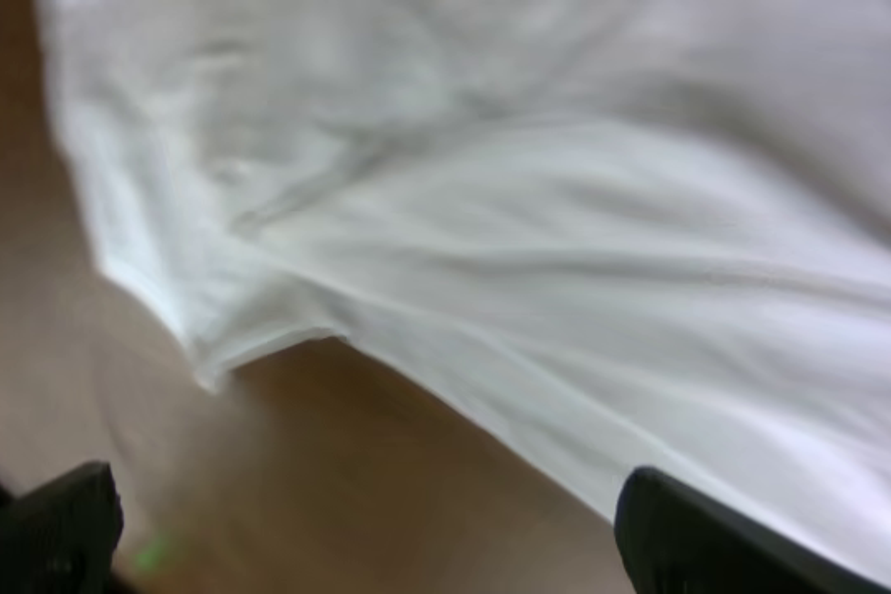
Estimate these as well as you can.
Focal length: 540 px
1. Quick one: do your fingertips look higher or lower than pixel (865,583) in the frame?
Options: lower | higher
higher
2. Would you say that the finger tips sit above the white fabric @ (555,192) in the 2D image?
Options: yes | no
no
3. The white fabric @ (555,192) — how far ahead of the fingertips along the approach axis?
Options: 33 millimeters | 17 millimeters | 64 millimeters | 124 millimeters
124 millimeters
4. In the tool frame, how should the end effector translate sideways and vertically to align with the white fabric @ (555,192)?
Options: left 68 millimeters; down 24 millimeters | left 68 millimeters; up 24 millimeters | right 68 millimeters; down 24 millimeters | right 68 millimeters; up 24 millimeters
right 68 millimeters; up 24 millimeters
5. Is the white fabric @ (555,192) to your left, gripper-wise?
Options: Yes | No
No
